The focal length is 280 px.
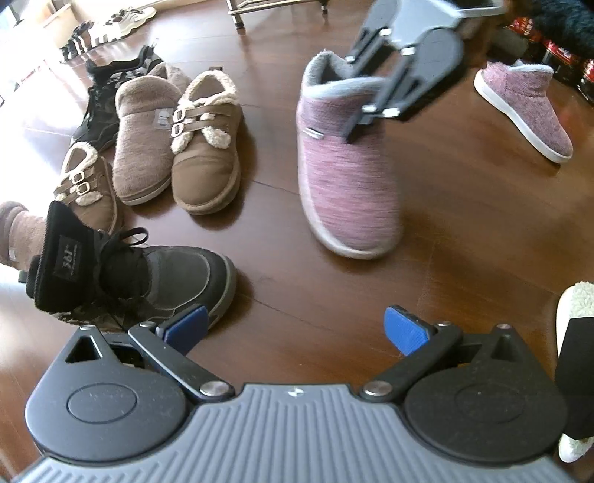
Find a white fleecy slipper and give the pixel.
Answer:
(575, 308)

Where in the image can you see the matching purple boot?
(526, 108)

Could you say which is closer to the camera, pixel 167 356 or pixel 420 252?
pixel 167 356

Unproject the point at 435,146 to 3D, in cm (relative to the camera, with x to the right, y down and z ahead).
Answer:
(20.2, -15.8, 37.5)

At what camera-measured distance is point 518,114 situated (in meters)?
0.355

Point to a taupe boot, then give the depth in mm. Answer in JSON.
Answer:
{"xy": [145, 137], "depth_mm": 356}

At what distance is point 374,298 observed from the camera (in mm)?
308

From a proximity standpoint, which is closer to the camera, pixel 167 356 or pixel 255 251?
pixel 167 356

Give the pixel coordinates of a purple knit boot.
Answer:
(345, 178)

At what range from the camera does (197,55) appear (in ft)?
1.865

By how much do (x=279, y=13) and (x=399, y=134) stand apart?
591 millimetres

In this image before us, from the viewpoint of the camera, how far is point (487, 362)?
0.065 m

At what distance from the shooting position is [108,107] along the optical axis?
402 mm

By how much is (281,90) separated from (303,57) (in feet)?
0.410

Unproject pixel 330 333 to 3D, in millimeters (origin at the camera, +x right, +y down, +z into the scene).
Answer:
(32, 87, 300)

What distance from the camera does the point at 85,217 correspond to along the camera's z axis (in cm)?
34.3

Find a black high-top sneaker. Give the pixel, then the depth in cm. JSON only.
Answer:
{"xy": [163, 275], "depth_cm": 27.7}

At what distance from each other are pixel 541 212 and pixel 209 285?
1.526 ft

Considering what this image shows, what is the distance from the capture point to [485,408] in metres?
0.049

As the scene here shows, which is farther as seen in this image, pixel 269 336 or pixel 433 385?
pixel 269 336

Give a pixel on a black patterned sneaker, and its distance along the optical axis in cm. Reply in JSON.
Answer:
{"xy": [108, 97], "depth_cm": 39.0}

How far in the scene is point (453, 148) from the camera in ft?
1.214

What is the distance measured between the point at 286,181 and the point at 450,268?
24.3 cm
